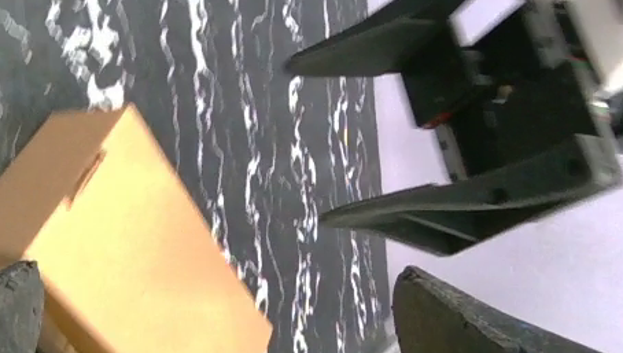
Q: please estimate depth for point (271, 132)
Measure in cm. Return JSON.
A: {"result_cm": 50.5}
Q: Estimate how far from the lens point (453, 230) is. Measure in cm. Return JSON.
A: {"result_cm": 30.6}
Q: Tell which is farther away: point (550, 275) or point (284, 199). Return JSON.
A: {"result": "point (550, 275)"}
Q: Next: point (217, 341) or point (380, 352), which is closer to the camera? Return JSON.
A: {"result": "point (217, 341)"}
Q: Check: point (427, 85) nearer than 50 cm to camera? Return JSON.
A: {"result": true}
